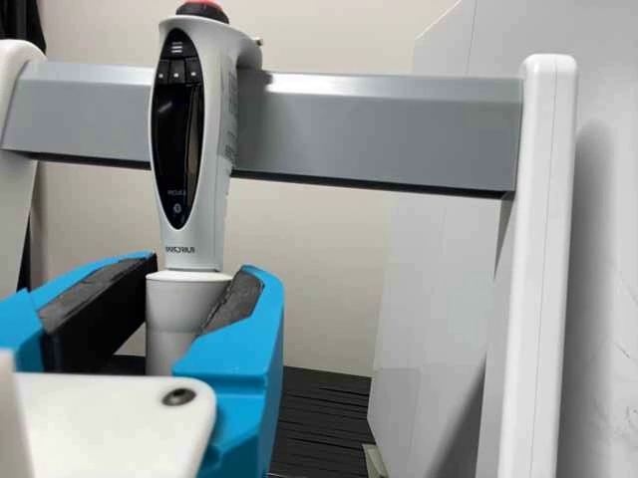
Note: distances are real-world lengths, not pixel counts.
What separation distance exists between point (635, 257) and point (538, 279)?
0.041m

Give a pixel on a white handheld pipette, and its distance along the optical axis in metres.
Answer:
(191,148), 0.134 metres

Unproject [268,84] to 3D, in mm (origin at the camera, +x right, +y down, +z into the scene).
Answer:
(-23, -72, 202)

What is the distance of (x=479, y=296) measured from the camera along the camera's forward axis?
275 millimetres

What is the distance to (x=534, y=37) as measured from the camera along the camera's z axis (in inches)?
9.97

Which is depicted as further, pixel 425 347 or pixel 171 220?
pixel 425 347

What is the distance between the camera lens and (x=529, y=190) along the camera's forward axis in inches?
6.90

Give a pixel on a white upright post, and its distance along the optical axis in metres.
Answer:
(537, 250), 0.172 metres

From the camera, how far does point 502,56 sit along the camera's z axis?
0.286 metres

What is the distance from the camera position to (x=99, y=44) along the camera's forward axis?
906 millimetres

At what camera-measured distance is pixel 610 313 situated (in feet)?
0.601

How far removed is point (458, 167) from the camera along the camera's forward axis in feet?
0.609

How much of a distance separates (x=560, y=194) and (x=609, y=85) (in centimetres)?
6.4

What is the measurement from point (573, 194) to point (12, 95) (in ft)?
0.924

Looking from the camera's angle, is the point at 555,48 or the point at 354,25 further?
the point at 354,25

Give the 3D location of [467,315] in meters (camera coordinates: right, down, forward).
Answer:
(0.098, 0.050, 0.290)

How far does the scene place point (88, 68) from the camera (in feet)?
0.732

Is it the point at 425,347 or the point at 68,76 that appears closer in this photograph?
the point at 68,76

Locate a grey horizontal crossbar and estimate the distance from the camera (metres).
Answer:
[379,134], 0.192 metres

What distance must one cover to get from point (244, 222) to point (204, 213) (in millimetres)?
742
